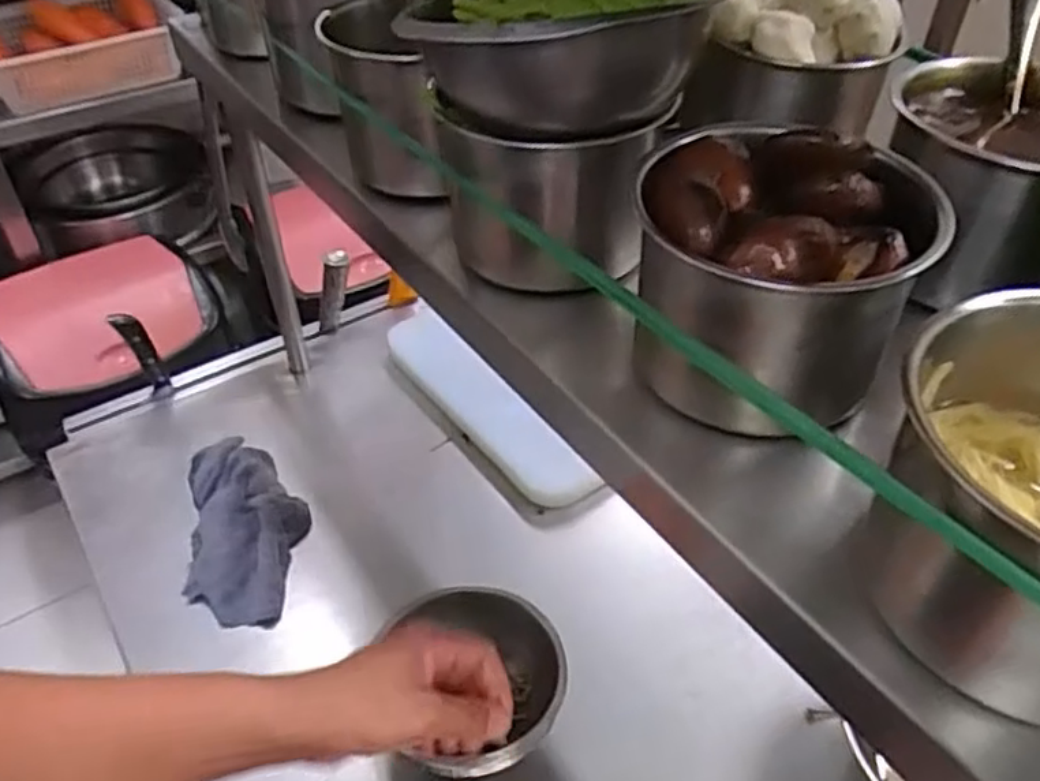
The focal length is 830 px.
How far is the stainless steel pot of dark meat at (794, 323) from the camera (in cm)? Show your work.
Edge pixels: (642, 234), (956, 234)
Physical span ~ 13.3 cm
Span in the image = 956 - 642 = 314 px
Distance from the camera = focal length * physical span / span in the image = 830 * 13.3 / 314 = 35.2 cm
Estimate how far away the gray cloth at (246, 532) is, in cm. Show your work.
Edge pixels: (241, 437), (231, 628)
Physical span ~ 19.0 cm
Span in the image = sqrt((241 - 231)**2 + (628 - 437)**2) = 191 px
Distance from the camera = focal length * physical span / span in the image = 830 * 19.0 / 191 = 82.6 cm
